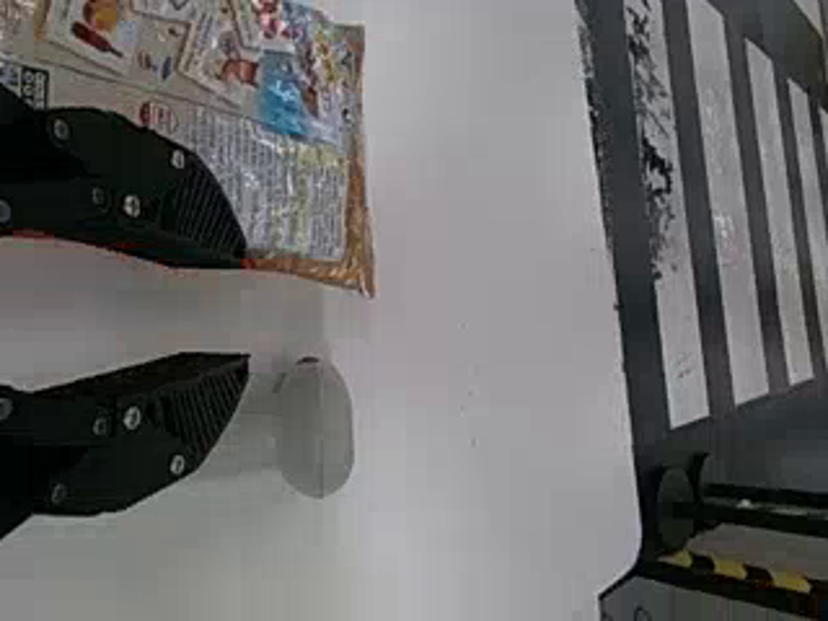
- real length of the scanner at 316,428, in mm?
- Roughly 65 millimeters.
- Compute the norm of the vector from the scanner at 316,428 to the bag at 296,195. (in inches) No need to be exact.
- Roughly 5 inches.
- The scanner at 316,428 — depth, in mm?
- Roughly 254 millimeters.
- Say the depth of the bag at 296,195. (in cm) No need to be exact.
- Roughly 29 centimeters.
